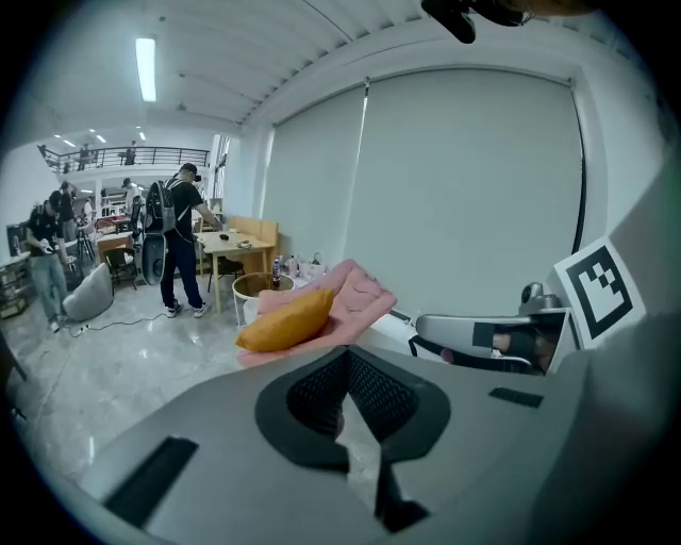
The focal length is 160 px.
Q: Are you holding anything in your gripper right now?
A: No, I can't see anything held between my gripper's fingers.
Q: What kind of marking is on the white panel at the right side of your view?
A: It has a black-and-white square marker pattern, like a fiducial tag.
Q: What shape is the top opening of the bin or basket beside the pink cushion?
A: Round
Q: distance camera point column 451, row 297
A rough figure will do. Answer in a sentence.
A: The estimated depth of point column 451, row 297 from the camera is 40 in.
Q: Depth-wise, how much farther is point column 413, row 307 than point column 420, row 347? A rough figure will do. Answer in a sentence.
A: The range offset of point column 413, row 307 beyond point column 420, row 347 is 7 in.
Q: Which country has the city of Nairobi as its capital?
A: Nairobi is the capital of Kenya.
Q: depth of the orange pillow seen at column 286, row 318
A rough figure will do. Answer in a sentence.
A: The orange pillow seen at column 286, row 318 appears at a camera distance of 21 in.
